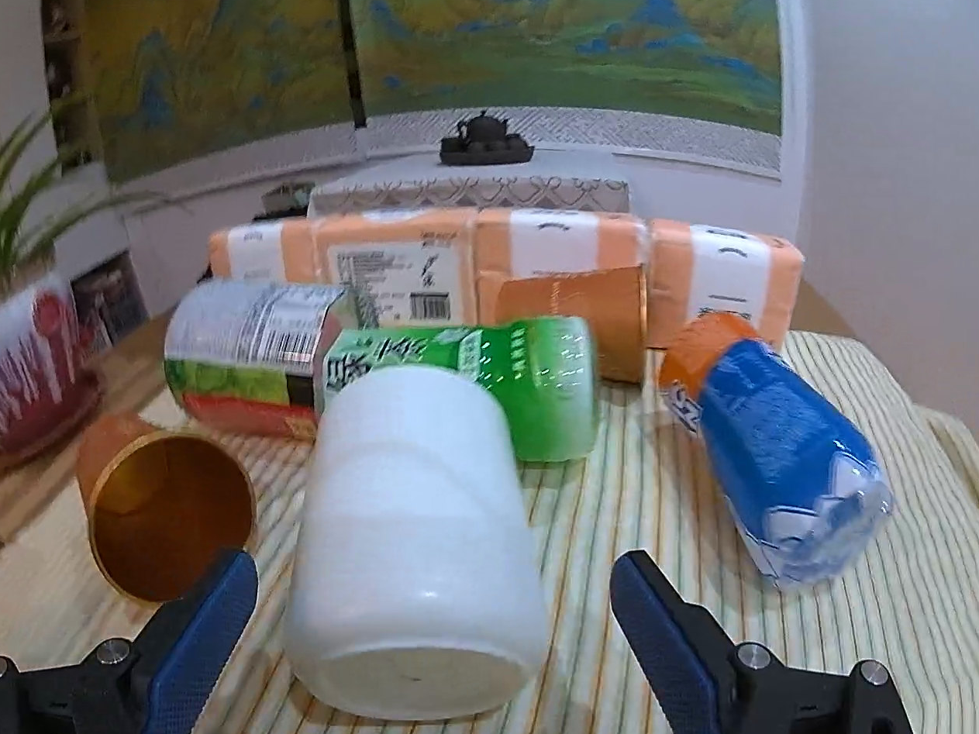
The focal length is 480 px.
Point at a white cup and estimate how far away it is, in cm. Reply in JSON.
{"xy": [414, 605], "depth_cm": 9.9}
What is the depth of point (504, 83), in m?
1.318
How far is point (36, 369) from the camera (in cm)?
28.2
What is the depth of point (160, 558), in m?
0.191
